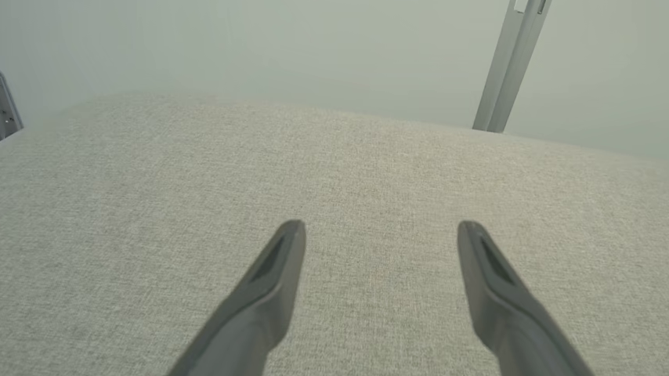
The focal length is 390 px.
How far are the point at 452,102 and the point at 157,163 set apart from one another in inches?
22.57

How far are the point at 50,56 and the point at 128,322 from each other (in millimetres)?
812

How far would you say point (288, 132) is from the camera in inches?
14.96

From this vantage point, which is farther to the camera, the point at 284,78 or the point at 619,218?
the point at 284,78

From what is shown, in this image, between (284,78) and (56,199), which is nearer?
(56,199)

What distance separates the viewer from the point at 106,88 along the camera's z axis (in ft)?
2.664

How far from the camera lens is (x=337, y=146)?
36.0 cm

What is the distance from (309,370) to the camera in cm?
18.0

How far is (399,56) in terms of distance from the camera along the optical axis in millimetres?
702

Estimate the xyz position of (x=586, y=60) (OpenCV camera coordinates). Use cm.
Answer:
(46.0, -23.5, 66.4)

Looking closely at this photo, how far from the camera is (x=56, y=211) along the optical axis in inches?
10.42

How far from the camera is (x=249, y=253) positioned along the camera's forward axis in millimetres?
238

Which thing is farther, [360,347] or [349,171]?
[349,171]

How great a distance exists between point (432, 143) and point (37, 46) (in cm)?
81.5

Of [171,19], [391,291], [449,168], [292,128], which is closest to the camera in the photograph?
[391,291]

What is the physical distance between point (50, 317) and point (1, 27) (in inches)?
33.14

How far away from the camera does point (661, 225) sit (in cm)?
29.0

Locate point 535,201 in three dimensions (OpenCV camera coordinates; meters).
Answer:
(0.169, 0.011, 0.305)

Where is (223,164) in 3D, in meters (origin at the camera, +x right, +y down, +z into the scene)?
(-0.089, -0.019, 0.322)

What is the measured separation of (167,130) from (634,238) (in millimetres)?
411

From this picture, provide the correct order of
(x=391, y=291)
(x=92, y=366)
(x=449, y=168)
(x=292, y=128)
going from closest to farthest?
(x=92, y=366) → (x=391, y=291) → (x=449, y=168) → (x=292, y=128)

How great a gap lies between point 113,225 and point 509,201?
29.0 cm

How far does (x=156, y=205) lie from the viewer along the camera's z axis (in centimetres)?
27.3
